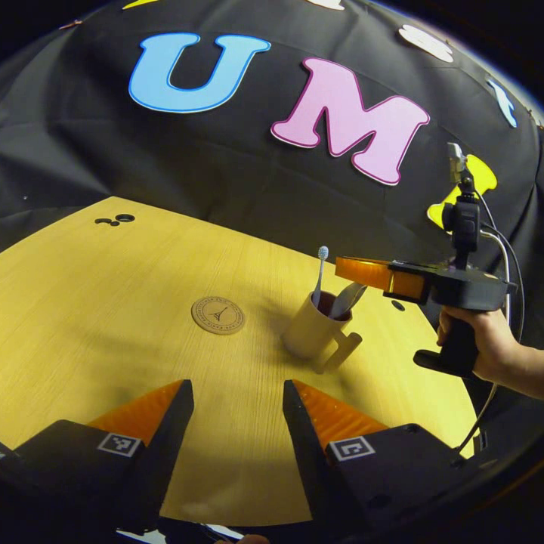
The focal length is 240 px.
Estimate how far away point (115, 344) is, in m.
0.273
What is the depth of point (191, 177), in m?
0.587
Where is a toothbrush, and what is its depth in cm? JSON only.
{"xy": [316, 297], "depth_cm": 34.8}
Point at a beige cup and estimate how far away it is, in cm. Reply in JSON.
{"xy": [313, 329], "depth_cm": 32.8}
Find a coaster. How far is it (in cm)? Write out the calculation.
Position in the image: (215, 312)
Endpoints: (192, 315), (244, 315)
Apparent size = 244 - 192 = 52 px
Actual size ≈ 8.8 cm
Depth = focal length * actual size / apparent size = 240 * 8.8 / 52 = 40.6 cm
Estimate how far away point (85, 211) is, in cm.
54.3
